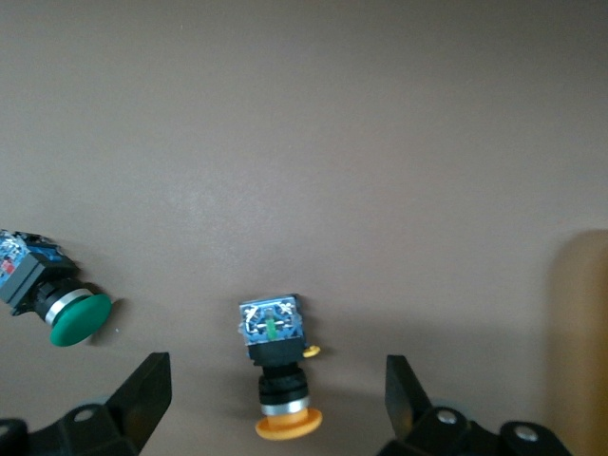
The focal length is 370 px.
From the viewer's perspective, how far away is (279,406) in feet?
0.67

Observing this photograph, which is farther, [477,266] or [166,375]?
[477,266]

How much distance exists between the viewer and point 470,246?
239mm

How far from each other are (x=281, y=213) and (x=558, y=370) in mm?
200

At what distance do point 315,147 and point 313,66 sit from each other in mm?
60

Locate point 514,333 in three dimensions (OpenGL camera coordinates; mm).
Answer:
(132, -66, -231)

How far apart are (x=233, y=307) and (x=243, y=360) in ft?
0.12

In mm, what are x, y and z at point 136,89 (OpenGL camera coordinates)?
(-123, 101, -264)

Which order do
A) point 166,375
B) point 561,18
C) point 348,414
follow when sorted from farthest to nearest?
point 561,18 → point 348,414 → point 166,375

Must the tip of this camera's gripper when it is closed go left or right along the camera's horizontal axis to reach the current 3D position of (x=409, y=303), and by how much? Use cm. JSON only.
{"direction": "right", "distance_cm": 7.8}

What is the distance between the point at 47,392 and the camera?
9.58 inches

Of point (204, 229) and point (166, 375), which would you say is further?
point (204, 229)

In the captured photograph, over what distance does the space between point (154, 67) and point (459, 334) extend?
28.0cm

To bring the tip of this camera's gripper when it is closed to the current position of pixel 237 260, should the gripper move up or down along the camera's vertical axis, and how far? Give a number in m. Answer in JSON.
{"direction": "up", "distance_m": 0.039}

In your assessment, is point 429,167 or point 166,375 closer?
point 166,375

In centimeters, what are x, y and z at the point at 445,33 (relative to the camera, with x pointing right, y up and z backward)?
(9.8, 13.8, -25.7)

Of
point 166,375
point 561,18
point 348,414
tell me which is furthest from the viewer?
point 561,18

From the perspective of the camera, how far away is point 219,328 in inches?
9.54

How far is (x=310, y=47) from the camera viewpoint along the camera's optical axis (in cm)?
26.1

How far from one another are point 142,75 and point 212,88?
0.174 feet

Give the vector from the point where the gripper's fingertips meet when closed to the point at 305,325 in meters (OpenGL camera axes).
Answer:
(0.010, -0.003, -0.075)

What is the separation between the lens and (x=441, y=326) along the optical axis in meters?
0.23

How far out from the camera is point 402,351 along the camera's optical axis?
0.769 ft

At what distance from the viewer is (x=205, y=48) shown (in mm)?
265

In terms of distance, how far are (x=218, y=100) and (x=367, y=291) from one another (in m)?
0.17

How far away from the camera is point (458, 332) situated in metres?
0.23

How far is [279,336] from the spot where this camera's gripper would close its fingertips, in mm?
47
